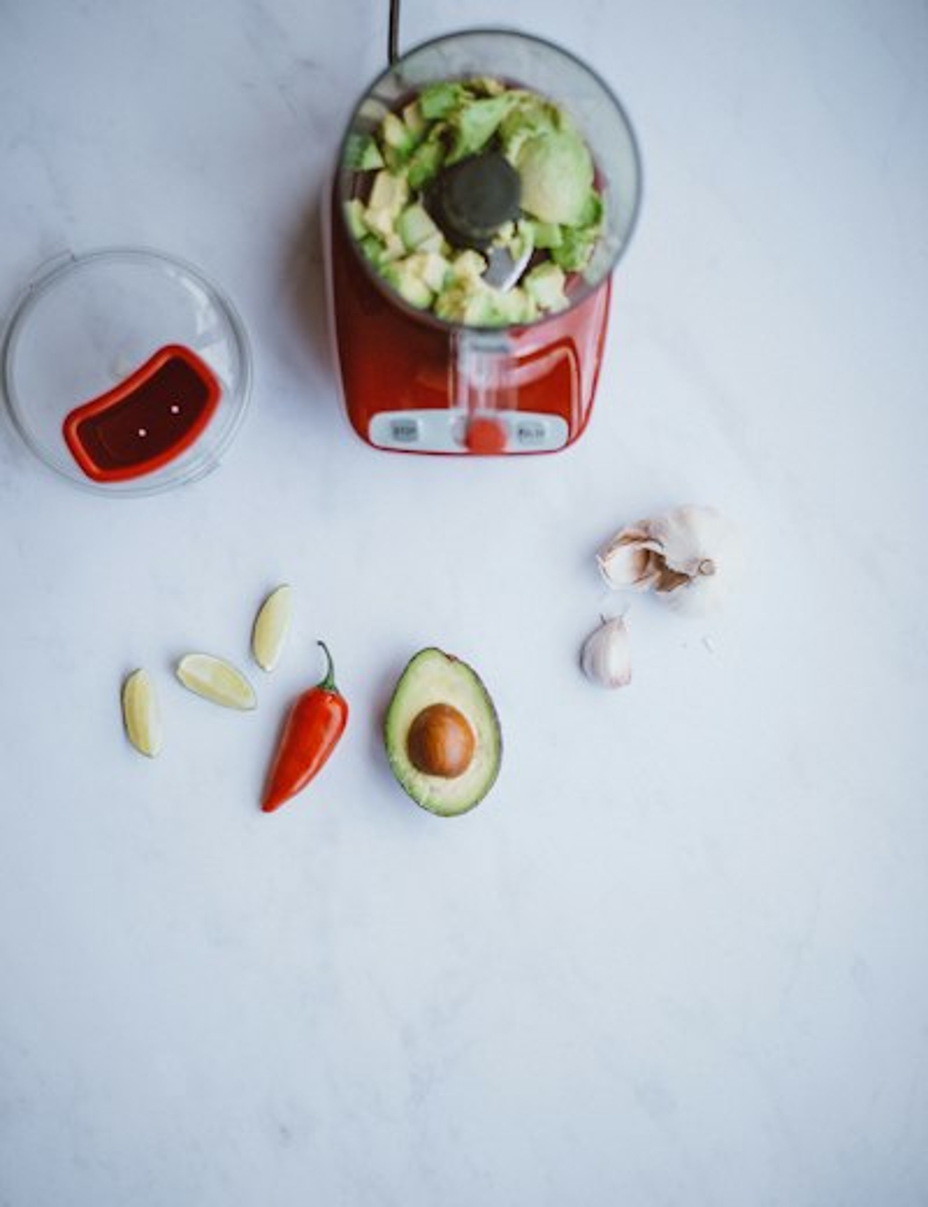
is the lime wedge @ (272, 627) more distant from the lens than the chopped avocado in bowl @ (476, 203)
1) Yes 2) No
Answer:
1)
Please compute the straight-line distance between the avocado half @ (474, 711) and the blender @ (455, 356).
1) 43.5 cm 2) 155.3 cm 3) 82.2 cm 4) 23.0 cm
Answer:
4)
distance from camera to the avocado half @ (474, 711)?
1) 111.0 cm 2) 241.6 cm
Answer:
1)
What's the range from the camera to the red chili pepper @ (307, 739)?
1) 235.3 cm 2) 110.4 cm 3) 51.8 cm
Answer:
2)
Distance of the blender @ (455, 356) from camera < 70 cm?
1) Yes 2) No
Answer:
2)
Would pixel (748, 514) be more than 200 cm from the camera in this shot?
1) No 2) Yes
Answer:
1)
